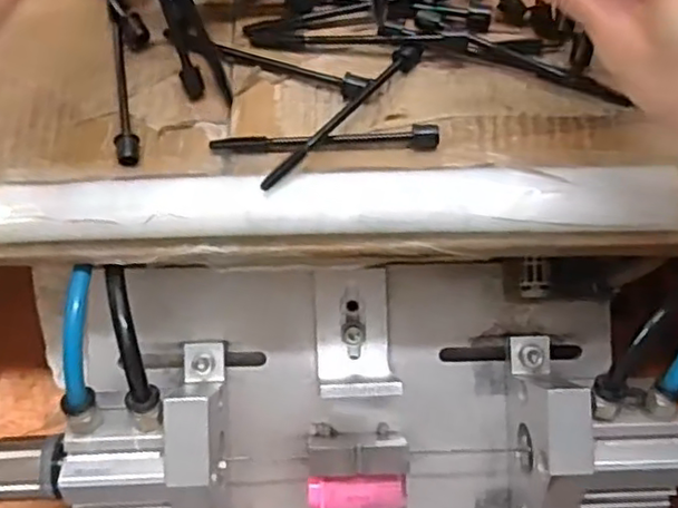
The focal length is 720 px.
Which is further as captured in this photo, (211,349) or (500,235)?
(211,349)

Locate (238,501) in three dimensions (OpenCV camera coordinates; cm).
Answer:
(-5.3, 12.9, 37.4)

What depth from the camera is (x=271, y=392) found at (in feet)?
1.24

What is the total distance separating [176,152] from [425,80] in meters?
0.12

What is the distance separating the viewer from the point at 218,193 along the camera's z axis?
29.7 cm

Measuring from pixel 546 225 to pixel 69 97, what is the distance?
223 mm

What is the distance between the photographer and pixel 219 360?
365 millimetres

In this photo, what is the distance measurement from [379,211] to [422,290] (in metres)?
0.10

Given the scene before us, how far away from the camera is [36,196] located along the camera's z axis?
0.30 metres

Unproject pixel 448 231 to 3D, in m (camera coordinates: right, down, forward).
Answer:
(0.046, -0.010, 0.300)

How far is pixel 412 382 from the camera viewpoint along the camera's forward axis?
0.38m

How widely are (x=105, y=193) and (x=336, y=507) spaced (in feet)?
0.61

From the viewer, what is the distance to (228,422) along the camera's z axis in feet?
1.24

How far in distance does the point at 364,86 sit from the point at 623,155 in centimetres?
11.7

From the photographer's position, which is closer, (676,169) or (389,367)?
(676,169)

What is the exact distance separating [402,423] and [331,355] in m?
0.05

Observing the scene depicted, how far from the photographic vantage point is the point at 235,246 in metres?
0.31

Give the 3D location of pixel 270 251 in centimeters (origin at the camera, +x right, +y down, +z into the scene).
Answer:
(-2.9, -0.1, 30.8)

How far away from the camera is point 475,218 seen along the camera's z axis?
0.30m

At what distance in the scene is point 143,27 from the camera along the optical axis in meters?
0.34

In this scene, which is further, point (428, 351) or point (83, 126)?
point (428, 351)
